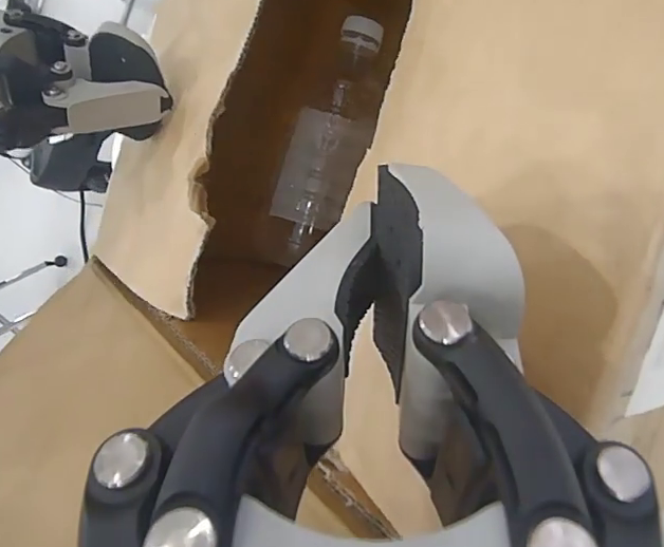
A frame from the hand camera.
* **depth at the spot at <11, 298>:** 3055 millimetres
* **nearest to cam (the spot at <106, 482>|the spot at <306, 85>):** the spot at <106, 482>
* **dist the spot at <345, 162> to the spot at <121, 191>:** 145 millimetres
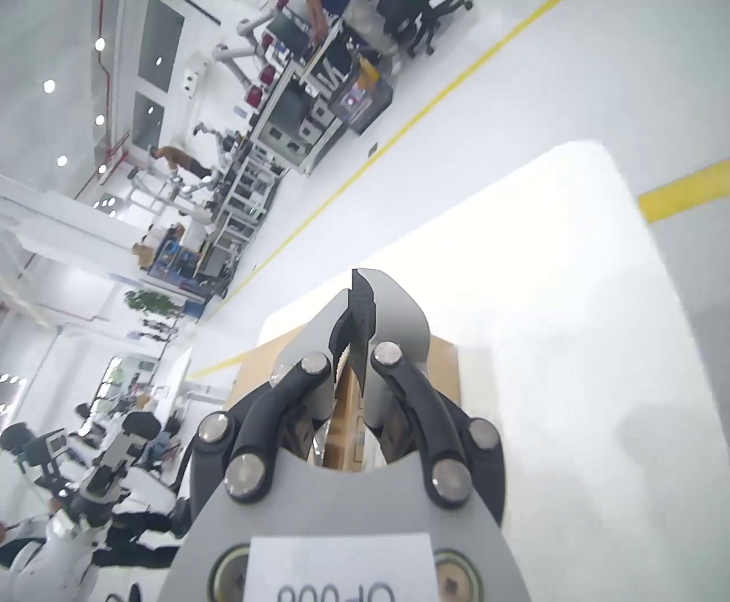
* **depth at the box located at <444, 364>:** 315 millimetres
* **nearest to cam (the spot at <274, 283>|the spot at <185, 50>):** the spot at <274, 283>
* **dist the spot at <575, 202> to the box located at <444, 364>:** 229 millimetres
